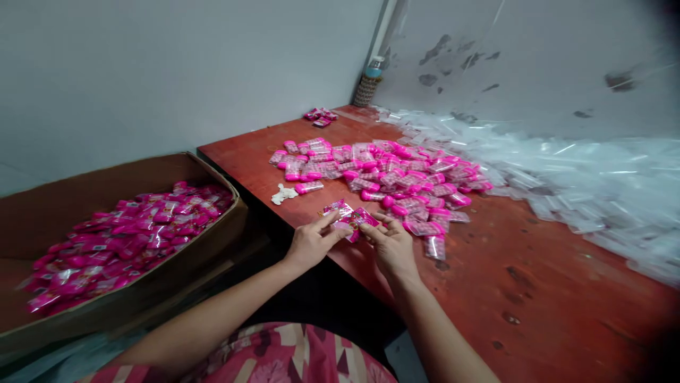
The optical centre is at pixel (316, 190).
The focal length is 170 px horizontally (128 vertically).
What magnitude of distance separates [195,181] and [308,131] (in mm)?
481

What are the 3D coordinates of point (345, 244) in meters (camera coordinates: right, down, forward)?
(0.060, 0.149, 0.343)

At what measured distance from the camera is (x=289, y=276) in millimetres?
233

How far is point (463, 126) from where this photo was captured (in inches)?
26.96

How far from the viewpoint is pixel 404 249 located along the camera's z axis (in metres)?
0.24

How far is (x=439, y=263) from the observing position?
0.33 m

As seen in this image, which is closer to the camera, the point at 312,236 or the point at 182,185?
the point at 312,236

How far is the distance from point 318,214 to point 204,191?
0.45m

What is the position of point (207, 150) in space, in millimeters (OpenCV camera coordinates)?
(-347, -168, 525)

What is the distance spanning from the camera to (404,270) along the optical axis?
228mm

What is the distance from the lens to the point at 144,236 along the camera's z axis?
0.42m

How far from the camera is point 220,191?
0.58 metres

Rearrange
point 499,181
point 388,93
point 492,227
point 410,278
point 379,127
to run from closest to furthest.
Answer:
point 410,278 → point 492,227 → point 499,181 → point 379,127 → point 388,93

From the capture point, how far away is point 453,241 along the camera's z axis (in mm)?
368

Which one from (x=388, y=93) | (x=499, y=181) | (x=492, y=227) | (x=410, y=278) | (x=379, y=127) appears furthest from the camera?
(x=388, y=93)

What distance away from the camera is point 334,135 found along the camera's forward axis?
25.48 inches

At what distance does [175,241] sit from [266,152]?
413 mm

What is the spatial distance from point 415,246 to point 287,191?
1.076ft

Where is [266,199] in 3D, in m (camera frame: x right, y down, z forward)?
(-0.120, 0.030, 0.401)

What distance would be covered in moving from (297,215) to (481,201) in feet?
1.70

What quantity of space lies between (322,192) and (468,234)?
1.208 ft

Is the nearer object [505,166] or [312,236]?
[312,236]

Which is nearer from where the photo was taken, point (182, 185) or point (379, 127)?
point (182, 185)
